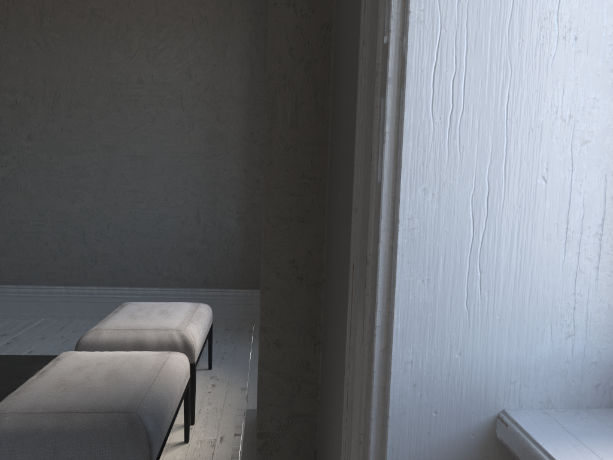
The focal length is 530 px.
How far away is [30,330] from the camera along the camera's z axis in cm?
415

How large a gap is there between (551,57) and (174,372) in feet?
6.23

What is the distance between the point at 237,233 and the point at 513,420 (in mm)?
4039

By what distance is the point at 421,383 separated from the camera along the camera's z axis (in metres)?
0.76

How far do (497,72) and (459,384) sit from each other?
45 cm

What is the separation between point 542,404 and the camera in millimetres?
784

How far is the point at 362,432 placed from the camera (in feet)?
2.65

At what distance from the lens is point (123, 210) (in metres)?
4.51

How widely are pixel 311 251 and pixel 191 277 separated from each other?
10.5 feet

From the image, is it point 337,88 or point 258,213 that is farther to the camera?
point 258,213

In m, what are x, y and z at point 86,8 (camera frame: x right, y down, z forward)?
(-1.99, -1.81, 4.34)

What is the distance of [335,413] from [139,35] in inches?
159

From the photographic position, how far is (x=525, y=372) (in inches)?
30.6

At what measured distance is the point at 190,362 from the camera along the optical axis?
8.62 ft

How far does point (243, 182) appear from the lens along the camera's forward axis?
460 centimetres

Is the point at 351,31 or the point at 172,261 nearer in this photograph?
the point at 351,31

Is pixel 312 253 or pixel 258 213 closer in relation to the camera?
pixel 312 253

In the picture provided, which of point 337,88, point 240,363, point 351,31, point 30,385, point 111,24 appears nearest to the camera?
point 351,31

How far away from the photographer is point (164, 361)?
2.23 metres

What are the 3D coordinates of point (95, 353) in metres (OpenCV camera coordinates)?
(-1.00, 0.53, 2.28)

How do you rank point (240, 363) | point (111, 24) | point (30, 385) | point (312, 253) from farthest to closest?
1. point (111, 24)
2. point (240, 363)
3. point (30, 385)
4. point (312, 253)

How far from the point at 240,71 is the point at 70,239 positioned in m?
2.02

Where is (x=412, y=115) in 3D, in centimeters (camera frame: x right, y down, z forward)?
(11, -16, 73)
